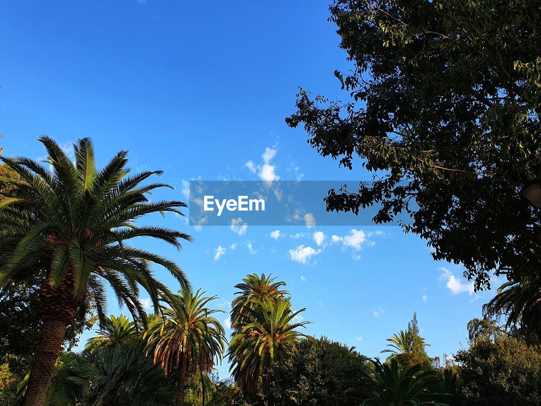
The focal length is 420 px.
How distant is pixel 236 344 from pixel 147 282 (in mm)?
17423

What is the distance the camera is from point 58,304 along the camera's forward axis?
16219 millimetres

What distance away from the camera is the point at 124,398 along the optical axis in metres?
22.5

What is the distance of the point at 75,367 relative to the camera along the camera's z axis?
69.3 feet

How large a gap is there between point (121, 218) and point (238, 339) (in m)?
18.8

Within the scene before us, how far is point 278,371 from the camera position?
2862cm

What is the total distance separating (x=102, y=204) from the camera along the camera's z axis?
16.9 m

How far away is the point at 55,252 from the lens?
51.1 feet

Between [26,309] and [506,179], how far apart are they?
21514mm

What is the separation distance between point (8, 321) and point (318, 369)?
1791cm

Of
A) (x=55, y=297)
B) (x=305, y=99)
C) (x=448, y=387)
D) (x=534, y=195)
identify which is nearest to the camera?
(x=534, y=195)

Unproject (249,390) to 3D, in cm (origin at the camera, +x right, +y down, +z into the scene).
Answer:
(-164, 1441, 3238)

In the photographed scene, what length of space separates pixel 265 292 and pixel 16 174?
89.9 feet

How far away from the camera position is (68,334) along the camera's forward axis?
22.6 m

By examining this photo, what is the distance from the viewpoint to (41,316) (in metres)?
16.3

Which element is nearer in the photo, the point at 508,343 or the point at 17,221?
the point at 17,221

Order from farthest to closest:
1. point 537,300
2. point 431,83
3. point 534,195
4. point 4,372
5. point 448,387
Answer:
1. point 4,372
2. point 448,387
3. point 537,300
4. point 431,83
5. point 534,195

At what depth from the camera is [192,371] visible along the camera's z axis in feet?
117

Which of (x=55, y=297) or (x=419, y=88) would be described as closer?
(x=419, y=88)

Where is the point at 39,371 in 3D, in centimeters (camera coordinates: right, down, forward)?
(-848, 618, 1550)

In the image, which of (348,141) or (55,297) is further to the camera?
(55,297)

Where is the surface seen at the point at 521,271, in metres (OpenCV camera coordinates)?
(7.16, 1.95, 12.01)

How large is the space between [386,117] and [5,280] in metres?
13.9
